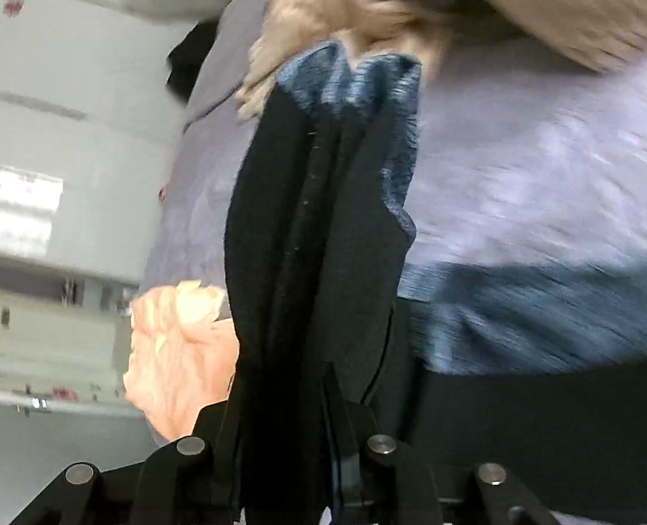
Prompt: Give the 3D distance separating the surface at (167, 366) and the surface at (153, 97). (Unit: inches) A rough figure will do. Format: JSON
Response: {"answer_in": 63}

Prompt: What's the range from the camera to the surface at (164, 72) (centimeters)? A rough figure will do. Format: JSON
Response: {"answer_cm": 169}

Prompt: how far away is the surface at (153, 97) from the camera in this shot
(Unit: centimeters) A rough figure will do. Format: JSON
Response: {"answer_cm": 167}

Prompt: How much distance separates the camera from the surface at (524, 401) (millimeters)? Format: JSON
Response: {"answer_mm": 202}

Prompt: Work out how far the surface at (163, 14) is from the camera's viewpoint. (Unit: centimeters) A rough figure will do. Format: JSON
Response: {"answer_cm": 157}

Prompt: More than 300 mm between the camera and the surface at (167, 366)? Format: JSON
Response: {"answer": true}

